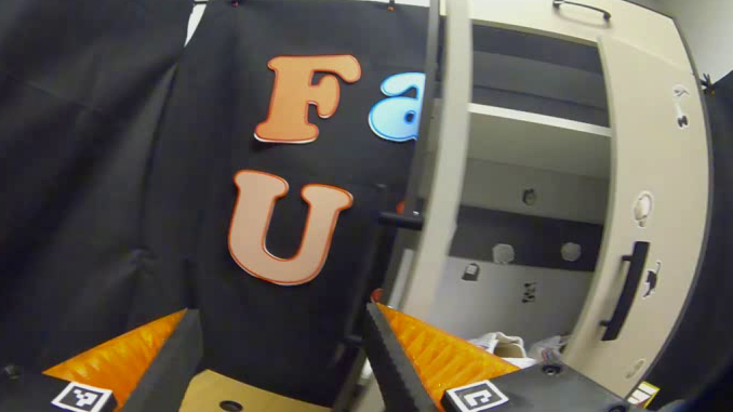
From the camera, how far is point 325,263? 85.7 centimetres
please estimate depth for point 108,283 66.6 centimetres
between point 311,82 and point 142,133 which is further from camera point 311,82
What is the true 3D distance from point 142,133 to point 325,263? 60.6 centimetres
which is nearer, point 195,290 or point 500,217 point 500,217
Distance of point 96,117 from the lens? 56.3 centimetres
